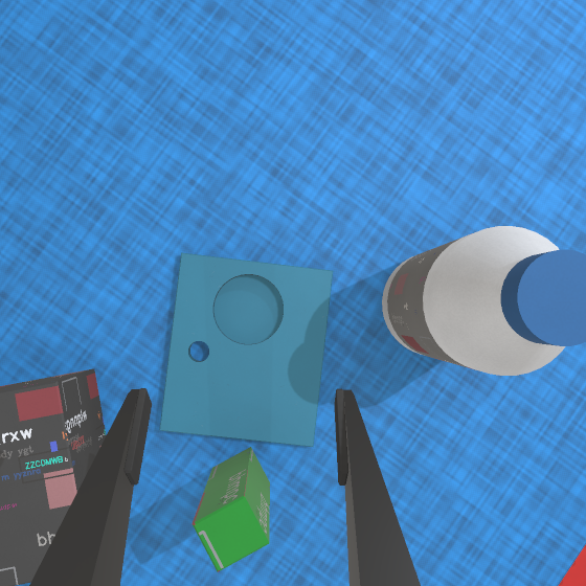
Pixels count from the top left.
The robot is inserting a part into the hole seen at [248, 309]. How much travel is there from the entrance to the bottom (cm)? 0.6
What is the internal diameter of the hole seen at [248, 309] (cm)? 3.8
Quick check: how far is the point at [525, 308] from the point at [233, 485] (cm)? 14.8
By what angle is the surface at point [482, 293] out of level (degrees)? 61
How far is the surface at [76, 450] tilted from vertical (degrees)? 0
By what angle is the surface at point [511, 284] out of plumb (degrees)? 1
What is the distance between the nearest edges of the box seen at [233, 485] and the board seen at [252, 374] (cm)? 0.5
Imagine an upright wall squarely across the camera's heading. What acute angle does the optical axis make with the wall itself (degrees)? 3
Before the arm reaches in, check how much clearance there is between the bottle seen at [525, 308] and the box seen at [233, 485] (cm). 9.9
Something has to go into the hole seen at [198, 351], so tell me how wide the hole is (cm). 1.1
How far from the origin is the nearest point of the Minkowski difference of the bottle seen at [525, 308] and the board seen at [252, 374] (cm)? 3.0
